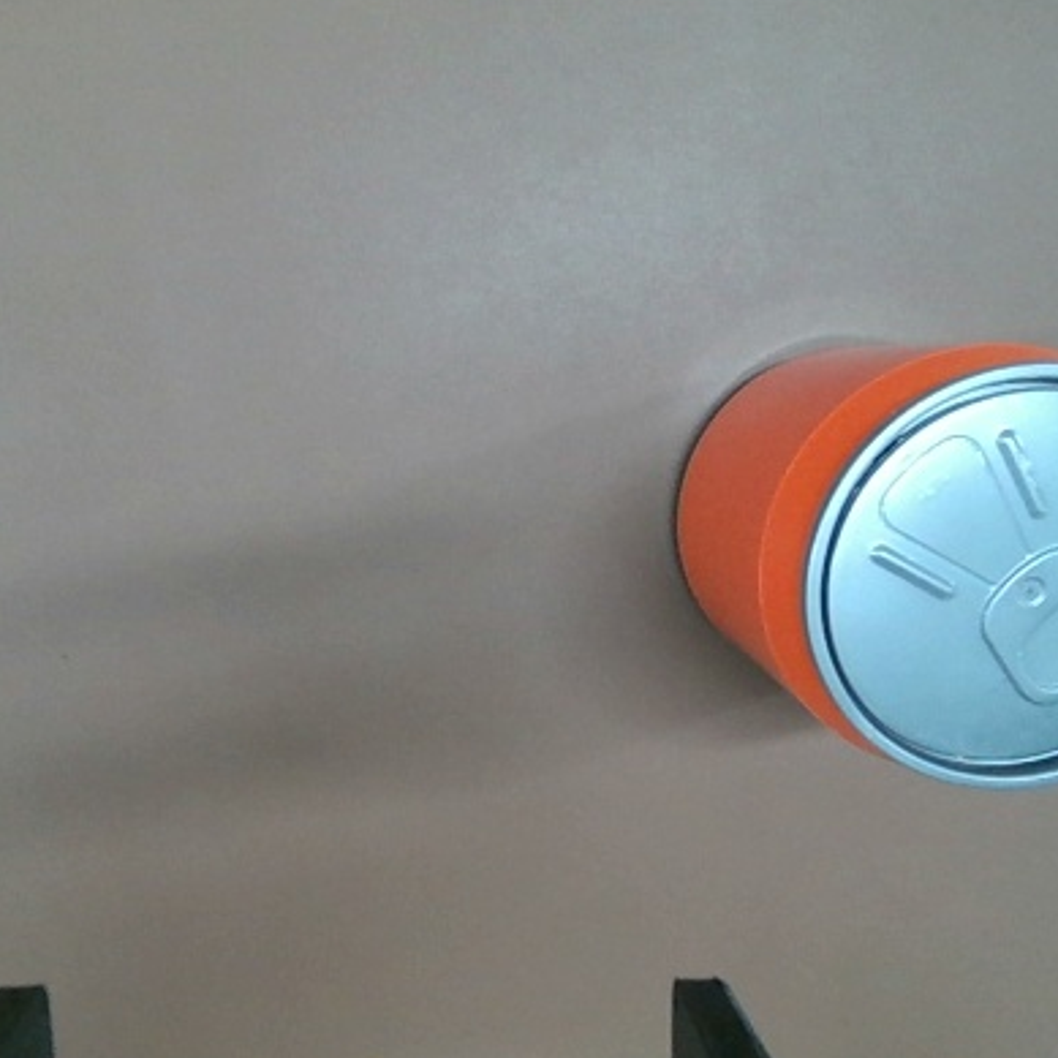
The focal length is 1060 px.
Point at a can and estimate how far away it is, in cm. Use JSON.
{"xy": [980, 548], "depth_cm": 39.4}
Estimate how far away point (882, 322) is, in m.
0.572
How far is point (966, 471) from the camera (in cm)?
38.8
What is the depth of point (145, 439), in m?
0.596
